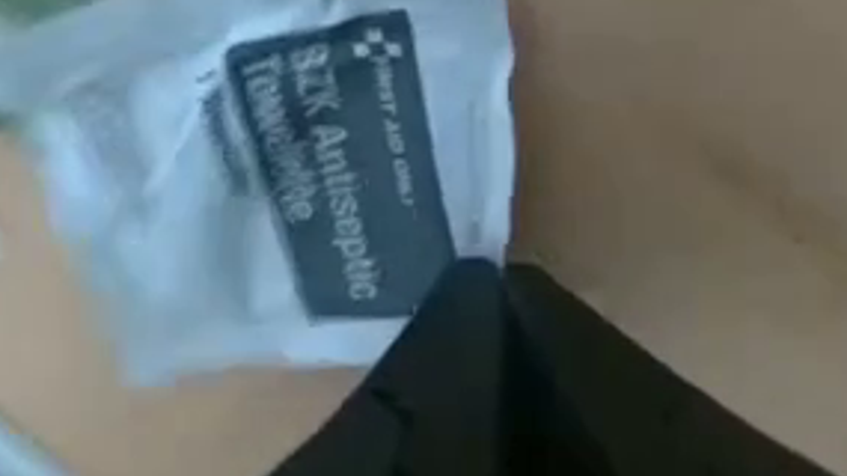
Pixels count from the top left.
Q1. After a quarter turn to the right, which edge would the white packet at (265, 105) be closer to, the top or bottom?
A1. Top

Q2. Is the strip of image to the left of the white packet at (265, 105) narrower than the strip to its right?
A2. Yes

